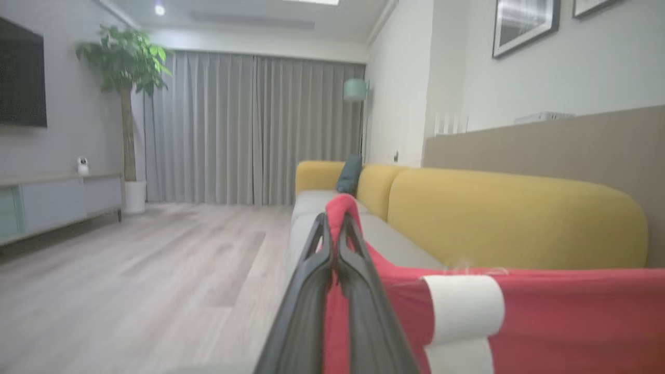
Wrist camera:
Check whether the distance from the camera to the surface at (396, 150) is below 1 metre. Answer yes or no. no
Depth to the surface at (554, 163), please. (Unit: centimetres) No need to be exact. 89 centimetres
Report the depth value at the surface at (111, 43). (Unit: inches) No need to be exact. 98 inches
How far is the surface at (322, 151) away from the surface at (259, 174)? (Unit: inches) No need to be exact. 38 inches
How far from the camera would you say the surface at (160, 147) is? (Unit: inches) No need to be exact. 133 inches
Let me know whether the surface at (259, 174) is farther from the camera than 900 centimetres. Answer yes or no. no
